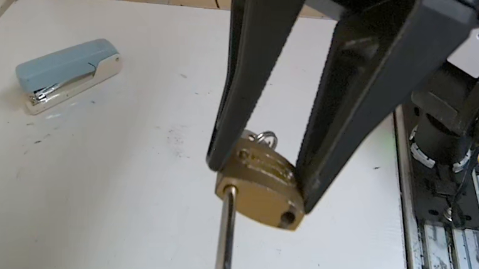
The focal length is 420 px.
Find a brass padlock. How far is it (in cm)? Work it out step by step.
Position in the image: (257, 171)
Opposite edges: (229, 161), (303, 203)
Apparent span = √((303 − 229)² + (203 − 161)²) = 85 px
Actual span ≈ 2.8 cm
Depth = focal length × actual span / apparent span = 420 × 2.8 / 85 = 13.8 cm
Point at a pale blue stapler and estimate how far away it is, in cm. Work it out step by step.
Position in the image: (51, 77)
Opposite edges: (24, 90), (120, 56)
Apparent span = √((120 − 24)² + (90 − 56)²) = 102 px
Actual span ≈ 14.2 cm
Depth = focal length × actual span / apparent span = 420 × 14.2 / 102 = 58.5 cm
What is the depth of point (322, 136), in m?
0.149
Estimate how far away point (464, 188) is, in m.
0.491
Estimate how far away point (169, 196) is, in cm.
51.9
